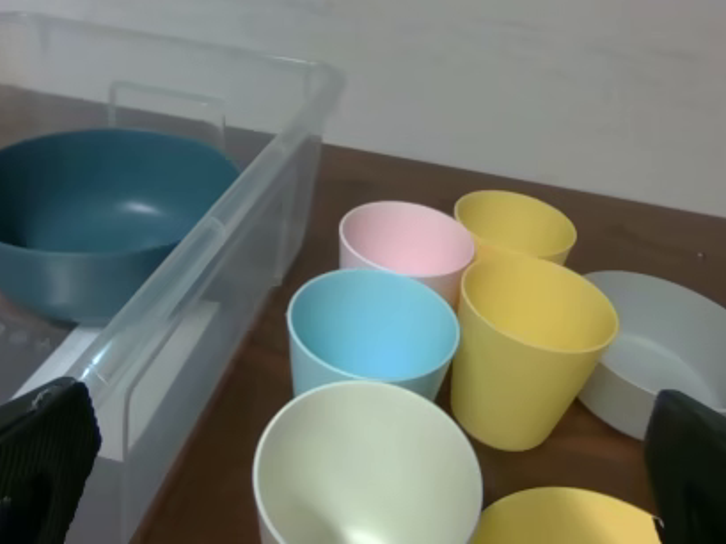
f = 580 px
**Question:** One person says the light blue cup seen at [373, 322] is left of the yellow cup seen at [535, 312] in the camera view; another says right. Which word did the correct person use: right or left?
**Answer:** left

**Question:** If this photo were printed across a two-page spread, which page would the yellow cup seen at [535, 312] be on, right or left?
**Answer:** right

**Question:** Which image half, left or right, should the arm drop a lid in so it is on the other side from the part of the yellow bowl seen at [551, 514]?
**Answer:** left

